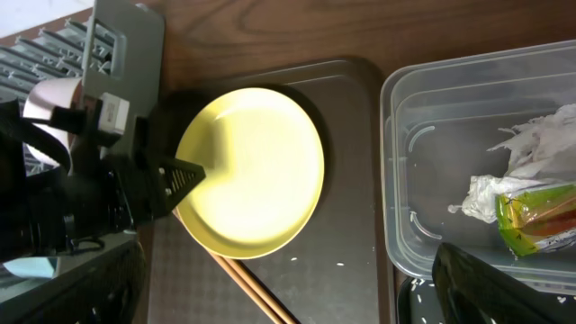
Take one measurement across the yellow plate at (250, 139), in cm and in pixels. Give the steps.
True size ~ 18.6 cm
Opposite edges: (250, 88), (250, 257)
Size in pixels = 257 - 88 = 169 px
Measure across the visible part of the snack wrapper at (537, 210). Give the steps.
True size ~ 4.5 cm
Opposite edges: (534, 187), (544, 251)
Size in pixels = sqrt((544 - 534)**2 + (251 - 187)**2) = 65 px
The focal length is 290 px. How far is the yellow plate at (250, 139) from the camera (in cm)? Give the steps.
Depth = focal length * true size / size in pixels = 290 * 18.6 / 169 = 31.9 cm
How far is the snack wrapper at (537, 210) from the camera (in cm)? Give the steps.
Depth = focal length * true size / size in pixels = 290 * 4.5 / 65 = 20.1 cm
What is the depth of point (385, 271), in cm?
26.3
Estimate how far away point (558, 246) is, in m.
0.196
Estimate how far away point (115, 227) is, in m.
0.251
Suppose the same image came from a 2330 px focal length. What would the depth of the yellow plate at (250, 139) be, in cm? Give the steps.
Depth = focal length * true size / size in pixels = 2330 * 18.6 / 169 = 256.4 cm
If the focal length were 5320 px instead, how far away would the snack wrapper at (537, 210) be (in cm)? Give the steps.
Depth = focal length * true size / size in pixels = 5320 * 4.5 / 65 = 368.3 cm
